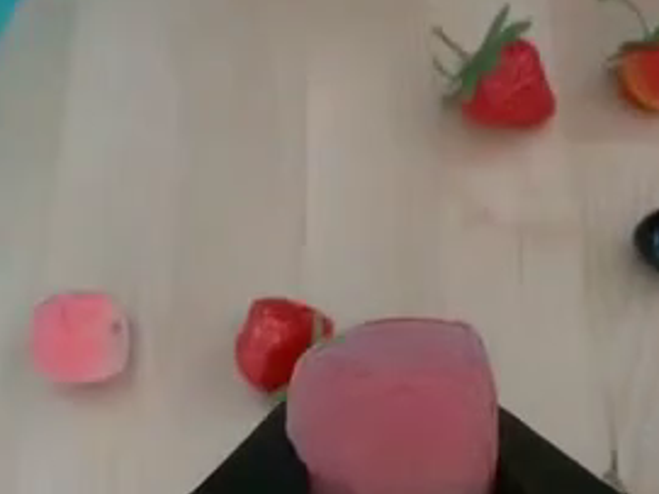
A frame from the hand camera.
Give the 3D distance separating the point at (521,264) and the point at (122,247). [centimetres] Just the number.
14.2
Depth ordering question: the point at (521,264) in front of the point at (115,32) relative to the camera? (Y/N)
Y
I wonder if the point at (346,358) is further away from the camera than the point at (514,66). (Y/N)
N
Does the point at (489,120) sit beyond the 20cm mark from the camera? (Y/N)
Y
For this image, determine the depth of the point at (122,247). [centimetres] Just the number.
28.3
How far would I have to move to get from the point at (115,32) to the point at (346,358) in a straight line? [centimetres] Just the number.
26.7
